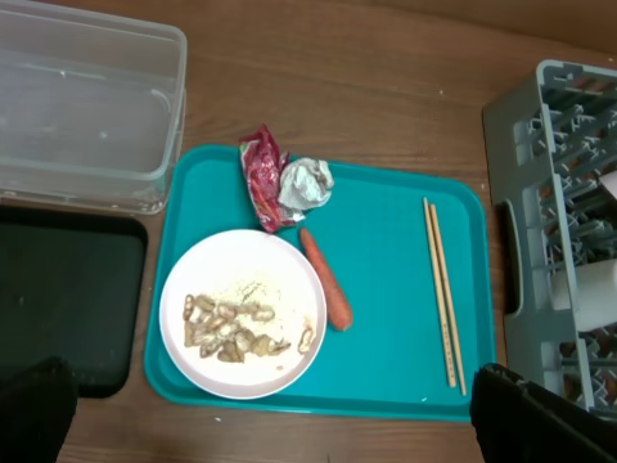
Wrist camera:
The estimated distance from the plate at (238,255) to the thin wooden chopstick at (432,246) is 25.6 centimetres.
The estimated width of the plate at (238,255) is 18.6 centimetres.
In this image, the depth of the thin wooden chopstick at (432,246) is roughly 54.8 centimetres.
